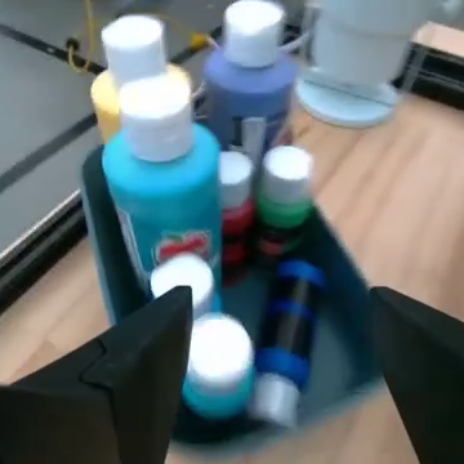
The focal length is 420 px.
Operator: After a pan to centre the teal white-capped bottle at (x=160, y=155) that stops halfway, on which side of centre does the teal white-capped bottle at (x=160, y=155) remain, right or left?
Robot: left
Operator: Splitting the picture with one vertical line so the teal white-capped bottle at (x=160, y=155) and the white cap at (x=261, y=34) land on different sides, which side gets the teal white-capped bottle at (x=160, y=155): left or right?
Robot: left
